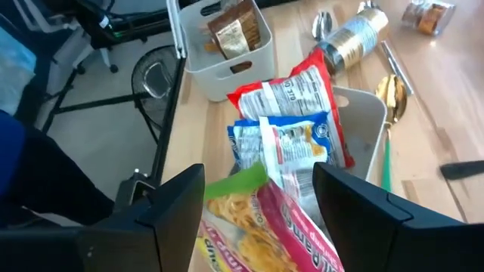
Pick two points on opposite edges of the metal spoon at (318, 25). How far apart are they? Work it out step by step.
True size ≈ 3.3 cm
Edge pixels: (312, 25), (331, 27)
Apparent size = √((331 - 312)² + (27 - 25)²) = 19 px
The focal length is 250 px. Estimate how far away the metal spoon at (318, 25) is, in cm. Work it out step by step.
Distance = focal length · true size / apparent size = 250 · 3.3 / 19 = 43.4 cm
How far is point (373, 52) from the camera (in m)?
0.392
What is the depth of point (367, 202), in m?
0.074
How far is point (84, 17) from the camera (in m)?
0.571
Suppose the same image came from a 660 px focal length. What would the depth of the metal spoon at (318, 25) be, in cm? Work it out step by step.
Distance = focal length · true size / apparent size = 660 · 3.3 / 19 = 114.6 cm
